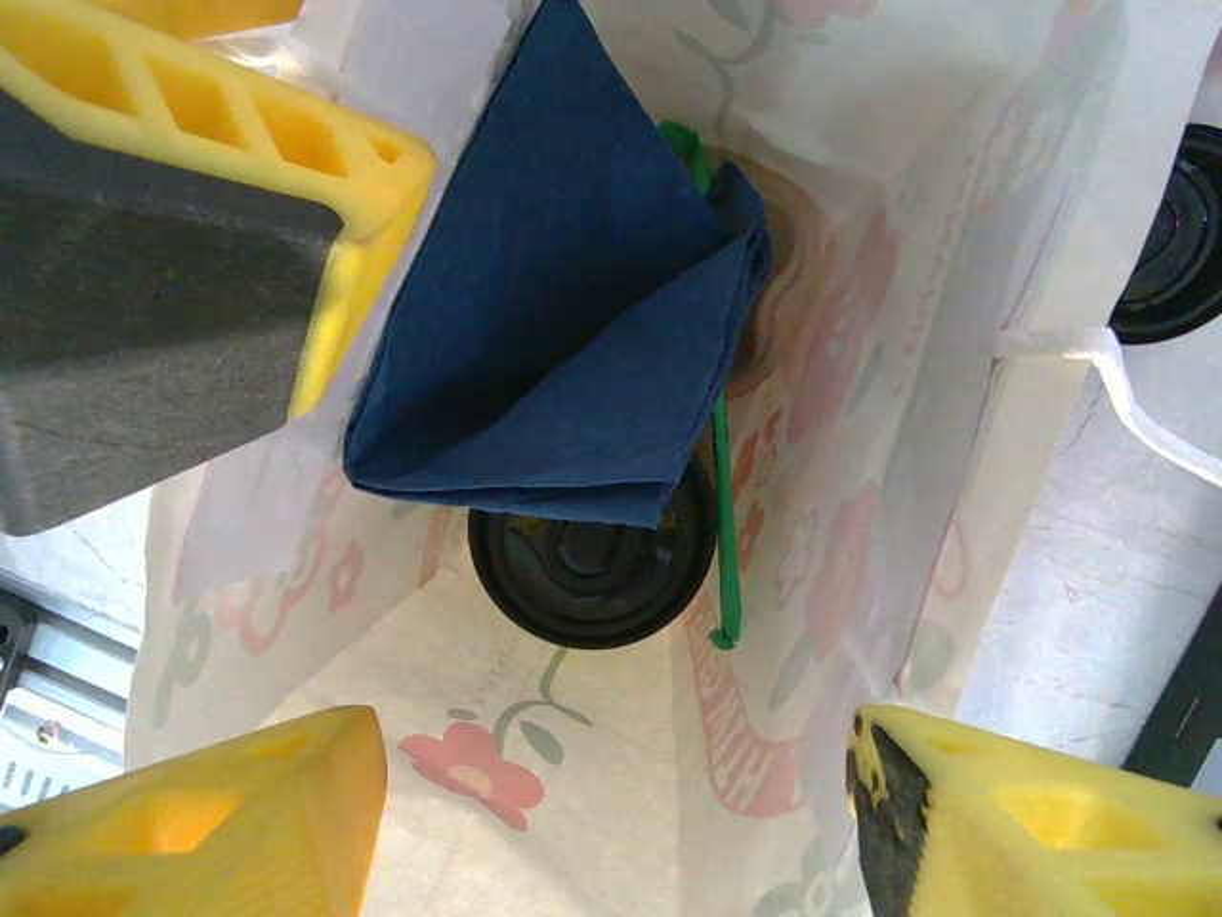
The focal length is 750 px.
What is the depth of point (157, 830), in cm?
7.2
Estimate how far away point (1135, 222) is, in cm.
10.8
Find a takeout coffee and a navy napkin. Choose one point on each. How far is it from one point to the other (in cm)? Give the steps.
Takeout coffee: pixel (592, 574), depth ≈ 26.2 cm
Navy napkin: pixel (554, 306), depth ≈ 22.0 cm
Offset in the image plane ≈ 8.5 cm
Depth offset = 26.2 − 22.0 = 4.2 cm
Total distance = √(offset in the image plane² + depth offset²) = √(8.5² + 4.2²) = 9.5 cm
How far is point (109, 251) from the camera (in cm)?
6.3
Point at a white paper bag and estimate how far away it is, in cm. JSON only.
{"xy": [898, 383], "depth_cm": 19.1}
